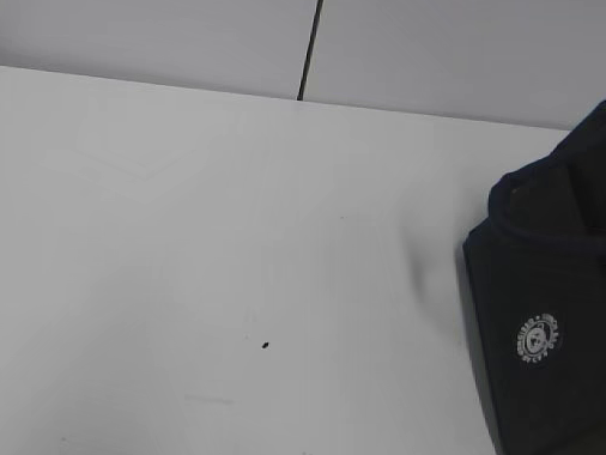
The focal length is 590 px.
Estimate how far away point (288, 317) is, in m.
0.388
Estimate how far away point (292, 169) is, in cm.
49.3
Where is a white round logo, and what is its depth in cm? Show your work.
Location: (534, 337)
Opposite edges: (523, 324), (549, 350)
Apparent span = √((549 - 523)² + (350 - 324)²) = 37 px
True span ≈ 2.2 cm
Distance from the camera = focal length · true span / apparent span = 590 · 2.2 / 37 = 35.1 cm
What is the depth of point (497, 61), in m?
0.562
